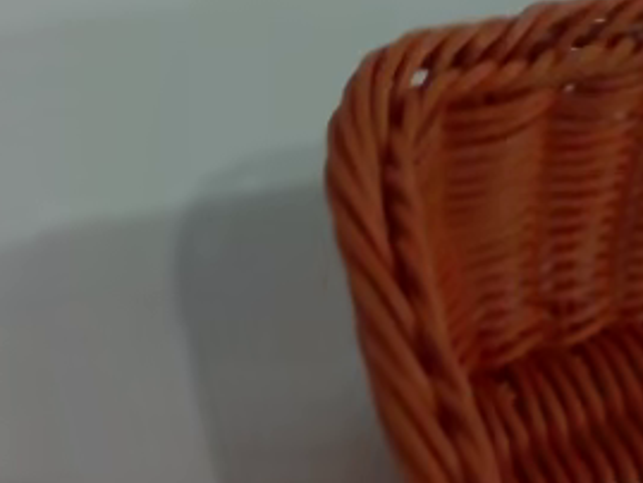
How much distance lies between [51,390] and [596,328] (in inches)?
5.67

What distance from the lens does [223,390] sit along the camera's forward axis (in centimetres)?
35.5

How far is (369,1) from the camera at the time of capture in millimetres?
416

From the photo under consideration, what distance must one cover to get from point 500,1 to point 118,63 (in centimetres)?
11.5

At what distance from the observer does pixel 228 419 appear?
1.155ft

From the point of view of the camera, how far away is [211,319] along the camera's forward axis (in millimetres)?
362

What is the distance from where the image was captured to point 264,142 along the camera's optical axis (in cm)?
38.9

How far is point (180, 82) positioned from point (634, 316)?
0.138 m

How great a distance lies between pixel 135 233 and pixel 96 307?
0.89 inches

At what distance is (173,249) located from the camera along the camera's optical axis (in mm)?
369

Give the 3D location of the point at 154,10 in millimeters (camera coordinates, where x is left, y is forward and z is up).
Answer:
(47, 403, 64)

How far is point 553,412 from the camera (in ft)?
1.229

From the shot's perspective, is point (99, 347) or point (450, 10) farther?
point (450, 10)

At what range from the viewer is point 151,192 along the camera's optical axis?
375 mm

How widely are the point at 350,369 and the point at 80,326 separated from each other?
0.068m

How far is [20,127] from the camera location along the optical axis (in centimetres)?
37.7

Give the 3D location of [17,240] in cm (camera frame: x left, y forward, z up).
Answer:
(7.5, 36.1, 0.0)

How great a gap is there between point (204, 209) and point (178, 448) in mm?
64

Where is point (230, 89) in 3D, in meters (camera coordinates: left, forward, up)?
(0.025, 0.395, 0.041)
